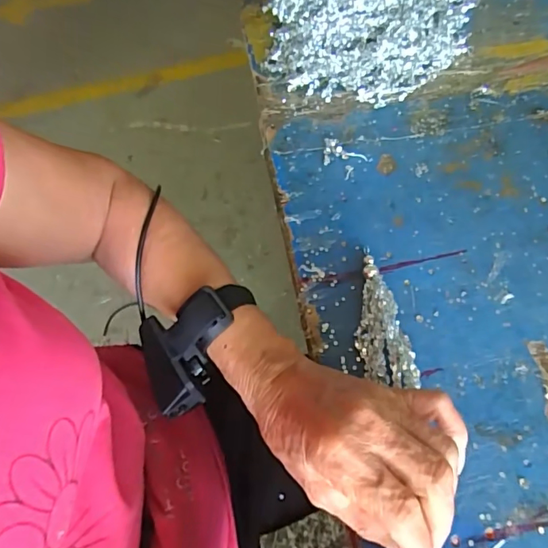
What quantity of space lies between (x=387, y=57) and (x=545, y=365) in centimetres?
31.5

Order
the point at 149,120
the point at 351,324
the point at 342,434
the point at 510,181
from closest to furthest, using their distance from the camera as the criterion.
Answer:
1. the point at 342,434
2. the point at 351,324
3. the point at 510,181
4. the point at 149,120

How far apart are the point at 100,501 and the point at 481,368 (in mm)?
241

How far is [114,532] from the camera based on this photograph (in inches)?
11.20

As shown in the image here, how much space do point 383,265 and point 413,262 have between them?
0.025 metres

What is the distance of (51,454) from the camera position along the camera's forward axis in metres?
0.220

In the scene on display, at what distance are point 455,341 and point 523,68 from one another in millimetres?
328

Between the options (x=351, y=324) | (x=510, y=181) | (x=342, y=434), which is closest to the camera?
(x=342, y=434)

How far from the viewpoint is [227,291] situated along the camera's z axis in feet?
1.130

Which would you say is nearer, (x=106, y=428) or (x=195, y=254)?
(x=106, y=428)

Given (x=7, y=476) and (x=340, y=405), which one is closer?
(x=7, y=476)

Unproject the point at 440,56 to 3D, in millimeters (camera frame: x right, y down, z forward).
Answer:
(181, -237, 450)

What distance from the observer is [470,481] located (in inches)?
11.34

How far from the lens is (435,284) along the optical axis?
34.7 cm

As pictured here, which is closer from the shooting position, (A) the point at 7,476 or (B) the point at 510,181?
(A) the point at 7,476

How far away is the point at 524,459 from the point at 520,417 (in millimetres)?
24

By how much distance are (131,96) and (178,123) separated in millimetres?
256

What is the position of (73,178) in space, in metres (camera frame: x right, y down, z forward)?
(-0.142, -0.071, 0.342)

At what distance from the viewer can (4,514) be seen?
0.204 meters

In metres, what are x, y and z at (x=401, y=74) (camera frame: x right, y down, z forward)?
(0.133, -0.210, 0.441)

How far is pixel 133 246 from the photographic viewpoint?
37.5 cm

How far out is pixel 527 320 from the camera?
0.324m

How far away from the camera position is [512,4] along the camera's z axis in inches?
19.52
